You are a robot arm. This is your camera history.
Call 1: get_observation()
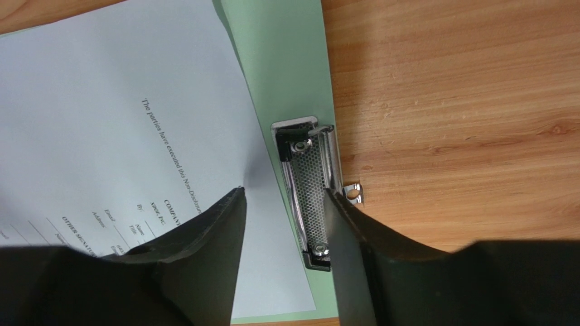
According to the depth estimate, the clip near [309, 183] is 6 inches from the camera.
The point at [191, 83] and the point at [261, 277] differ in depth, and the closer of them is the point at [191, 83].
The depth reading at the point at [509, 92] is 5 inches.
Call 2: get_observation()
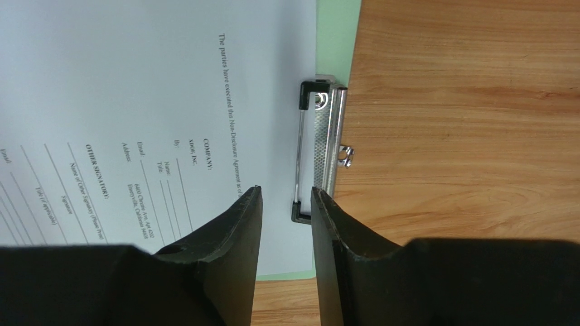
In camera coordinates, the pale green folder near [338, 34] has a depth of 6 inches.
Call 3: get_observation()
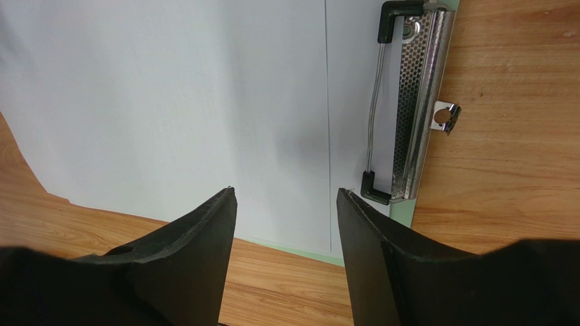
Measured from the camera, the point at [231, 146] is 7 inches away.
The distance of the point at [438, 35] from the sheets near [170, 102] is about 6 inches.
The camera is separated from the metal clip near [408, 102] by 5 inches.
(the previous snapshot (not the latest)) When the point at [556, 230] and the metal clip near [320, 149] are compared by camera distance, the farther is the point at [556, 230].
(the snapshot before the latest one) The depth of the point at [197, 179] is 7 inches.
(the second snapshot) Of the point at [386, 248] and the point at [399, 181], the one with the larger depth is the point at [399, 181].
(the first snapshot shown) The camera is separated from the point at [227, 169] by 6 inches.
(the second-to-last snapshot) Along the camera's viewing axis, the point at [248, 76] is 6 inches out.
